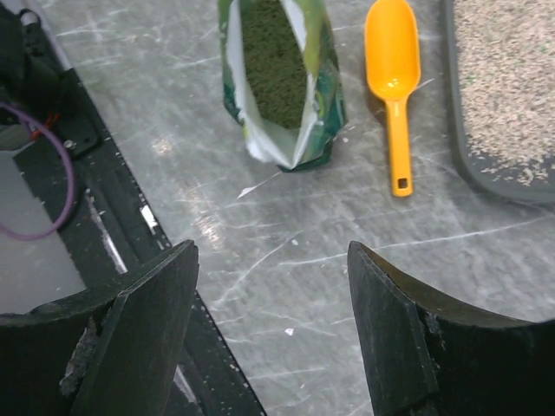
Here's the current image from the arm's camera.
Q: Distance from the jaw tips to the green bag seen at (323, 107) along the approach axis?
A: about 115 millimeters
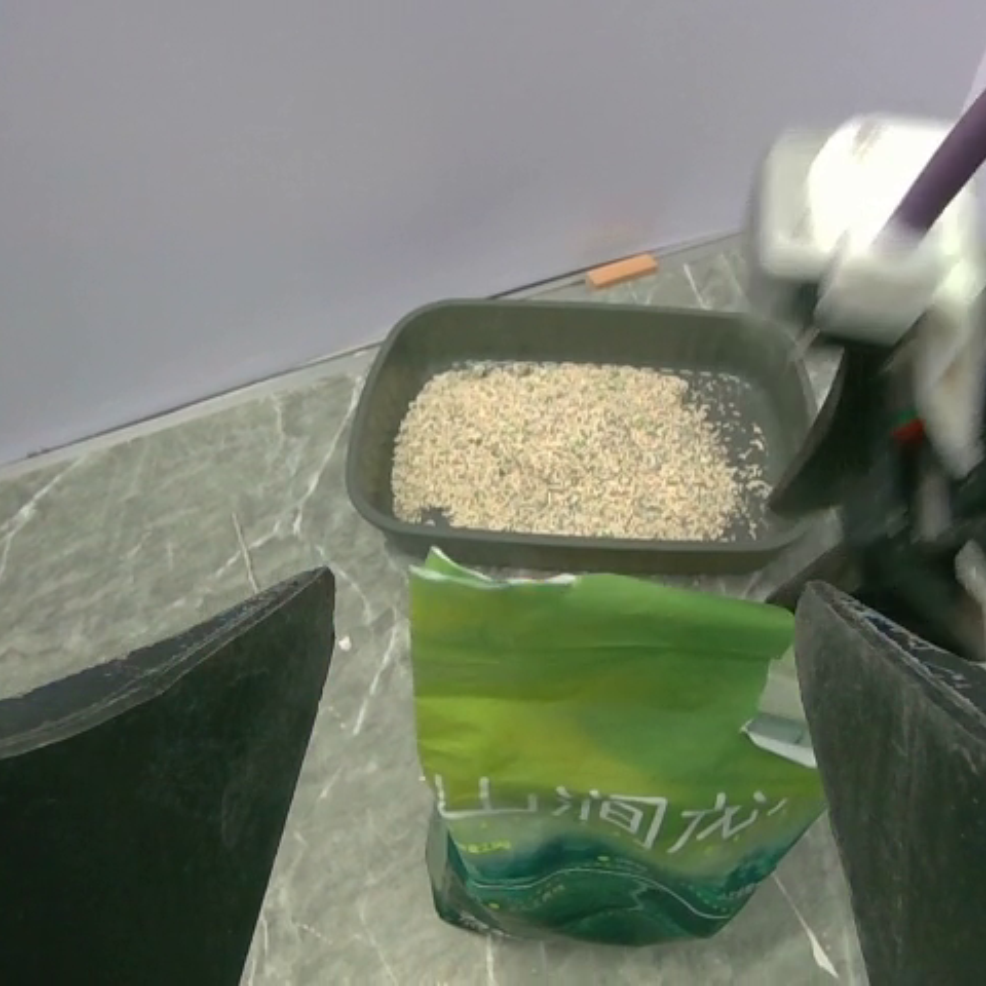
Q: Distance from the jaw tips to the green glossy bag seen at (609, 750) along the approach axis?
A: about 31 millimeters
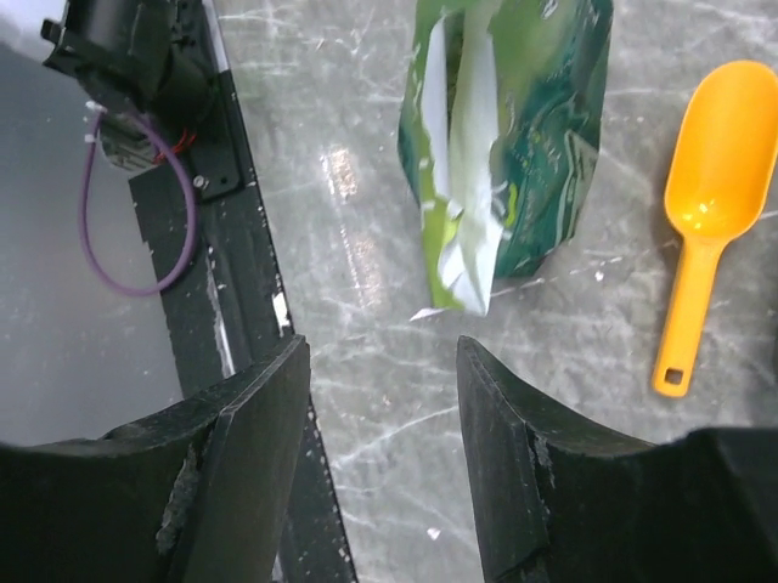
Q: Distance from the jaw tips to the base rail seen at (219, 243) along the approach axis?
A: about 230 millimeters
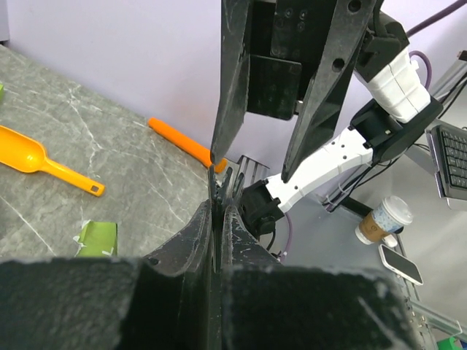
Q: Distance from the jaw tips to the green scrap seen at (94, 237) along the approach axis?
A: about 59 millimeters
